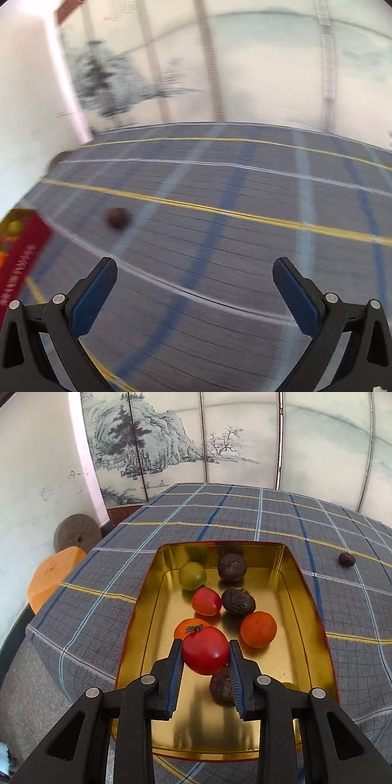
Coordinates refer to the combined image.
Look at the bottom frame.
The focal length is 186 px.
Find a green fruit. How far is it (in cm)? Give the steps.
Pixel: (192, 575)
Edge pixels: (180, 583), (204, 567)
Size in the image = sqrt((204 - 180)^2 + (583 - 567)^2) = 29 px
Physical size ≈ 3.7 cm
Distance = focal length * physical size / size in the image = 186 * 3.7 / 29 = 23.7 cm
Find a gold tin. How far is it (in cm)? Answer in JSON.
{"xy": [306, 609], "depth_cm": 17.7}
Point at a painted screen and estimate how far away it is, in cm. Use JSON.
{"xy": [234, 437], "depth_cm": 73.5}
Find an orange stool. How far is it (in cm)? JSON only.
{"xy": [50, 579], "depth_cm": 56.7}
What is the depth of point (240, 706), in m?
0.067
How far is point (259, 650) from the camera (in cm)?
18.8
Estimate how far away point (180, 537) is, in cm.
34.6
